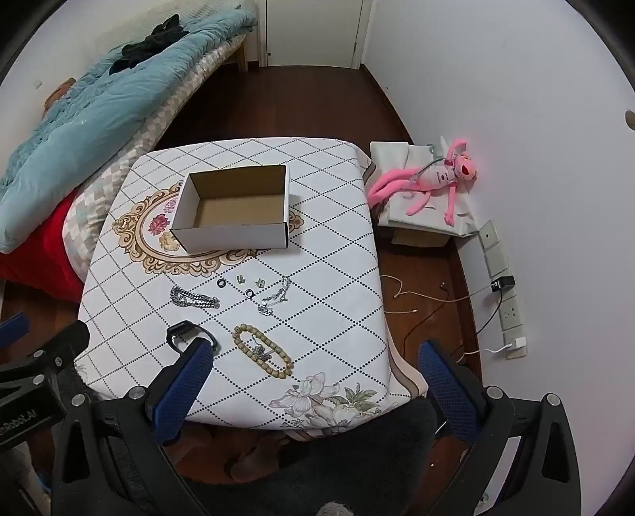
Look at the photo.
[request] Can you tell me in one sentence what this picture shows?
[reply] A table with a patterned cloth holds an open box and several pieces of jewelry, with a bed on the left, a pink plush toy by the wall on the right, and black and blue grippers in the foreground.
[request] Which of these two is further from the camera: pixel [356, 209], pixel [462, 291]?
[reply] pixel [462, 291]
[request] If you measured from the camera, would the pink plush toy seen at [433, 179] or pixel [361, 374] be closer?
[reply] pixel [361, 374]
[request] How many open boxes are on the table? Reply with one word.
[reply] One
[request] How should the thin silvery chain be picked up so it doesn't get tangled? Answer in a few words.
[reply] Gently, by one end.
